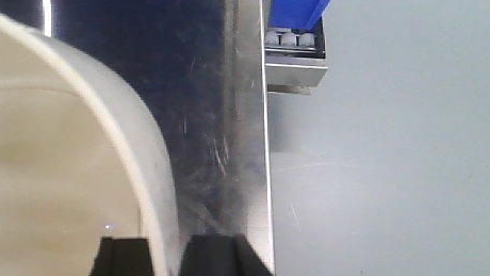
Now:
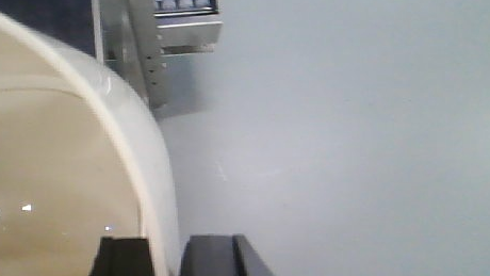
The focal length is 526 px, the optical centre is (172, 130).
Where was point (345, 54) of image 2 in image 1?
[457, 116]
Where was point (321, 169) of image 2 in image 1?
[414, 245]
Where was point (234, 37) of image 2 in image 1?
[333, 79]
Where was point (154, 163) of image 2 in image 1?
moved
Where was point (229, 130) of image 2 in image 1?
[315, 183]
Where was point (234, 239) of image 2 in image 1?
on the gripper
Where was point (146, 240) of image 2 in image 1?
on the gripper
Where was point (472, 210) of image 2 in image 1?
out of view
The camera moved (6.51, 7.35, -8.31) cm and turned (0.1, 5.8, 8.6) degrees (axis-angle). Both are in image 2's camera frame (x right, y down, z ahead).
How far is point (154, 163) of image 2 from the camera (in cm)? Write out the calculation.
Match in image 1: it moved, so can't triangulate
Depth ~ 13.0 cm
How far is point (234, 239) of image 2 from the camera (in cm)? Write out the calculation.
Match in image 1: it moves with the camera, so can't triangulate
Depth ~ 11.3 cm
